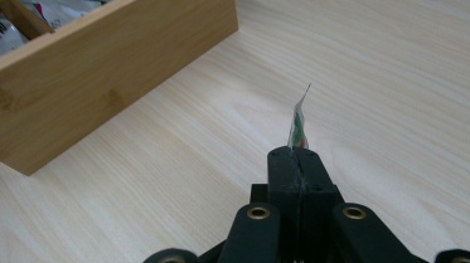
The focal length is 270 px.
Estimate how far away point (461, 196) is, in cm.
18.2
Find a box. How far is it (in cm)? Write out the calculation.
Pixel: (93, 69)
Endpoints: (74, 20), (132, 102)
Apparent size = sqrt((132 - 74)**2 + (102 - 20)**2) = 100 px
Real size ~ 7.3 cm
Distance = focal length * real size / apparent size = 270 * 7.3 / 100 = 19.7 cm
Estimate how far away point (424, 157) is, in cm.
19.9
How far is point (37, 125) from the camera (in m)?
0.19
